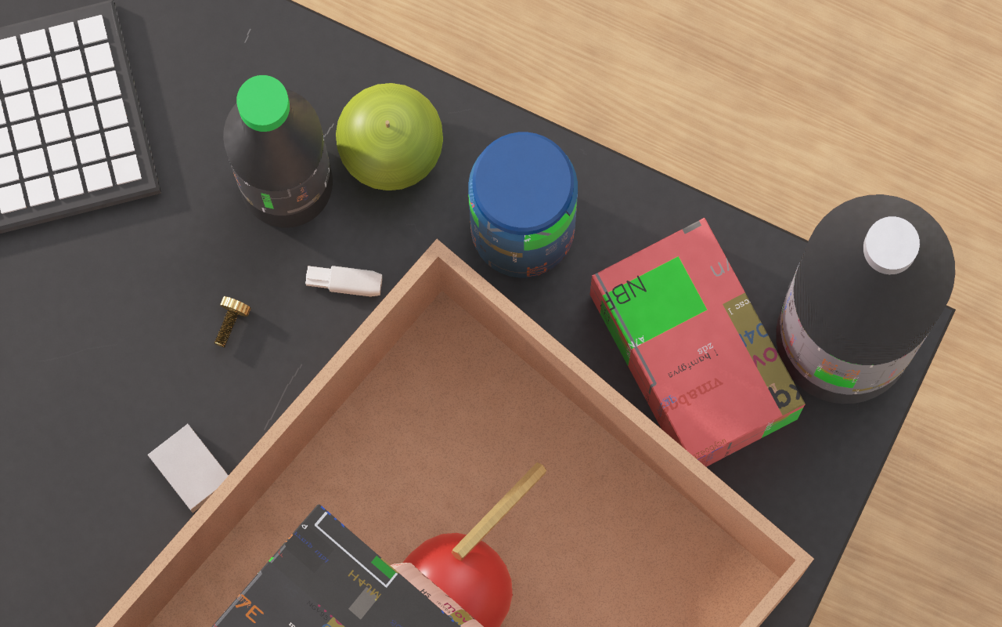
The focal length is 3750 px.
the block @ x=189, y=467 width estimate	0.1 ft
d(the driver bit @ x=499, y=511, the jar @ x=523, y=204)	0.6 ft
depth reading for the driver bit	7.6 ft
